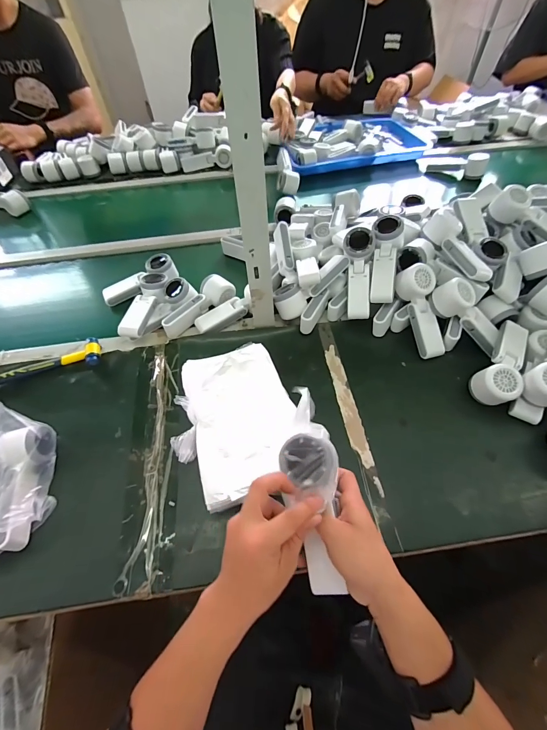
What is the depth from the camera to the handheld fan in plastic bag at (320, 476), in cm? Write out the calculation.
Edges: (304, 387), (317, 595)
Physical span across the line of sight ≈ 23.2 cm
Apparent span = √((317 − 304)² + (595 − 387)²) = 208 px
Focal length ≈ 320 px
Distance from the camera = focal length × physical span ÷ apparent span = 320 × 23.2 ÷ 208 = 35.7 cm
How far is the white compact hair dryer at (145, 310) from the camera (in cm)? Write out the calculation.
Edges: (160, 273), (129, 338)
Physical span across the line of sight ≈ 14.7 cm
Apparent span = √((160 − 129)² + (338 − 273)²) = 72 px
Distance from the camera = focal length × physical span ÷ apparent span = 320 × 14.7 ÷ 72 = 65.3 cm
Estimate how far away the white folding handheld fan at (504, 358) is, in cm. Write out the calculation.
Edges: (527, 330), (483, 404)
Physical span across the line of sight ≈ 14.6 cm
Apparent span = √((527 − 483)² + (404 − 330)²) = 86 px
Distance from the camera = focal length × physical span ÷ apparent span = 320 × 14.6 ÷ 86 = 54.3 cm
